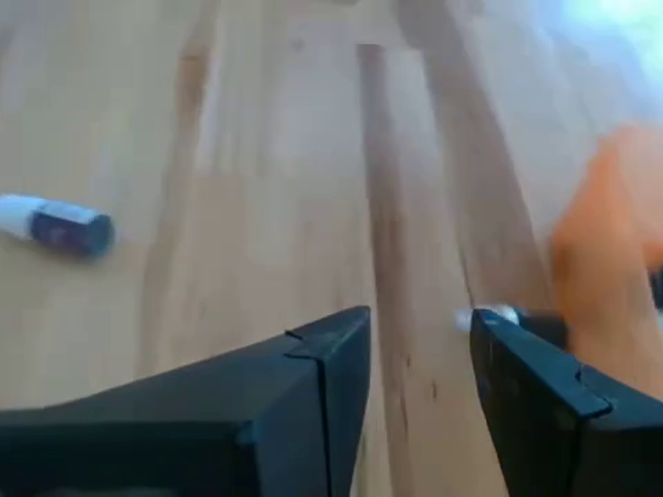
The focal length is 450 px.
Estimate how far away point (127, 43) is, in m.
0.255
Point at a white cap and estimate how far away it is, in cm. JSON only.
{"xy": [8, 209], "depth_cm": 17.4}
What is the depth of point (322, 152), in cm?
24.2
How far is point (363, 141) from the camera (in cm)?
25.1
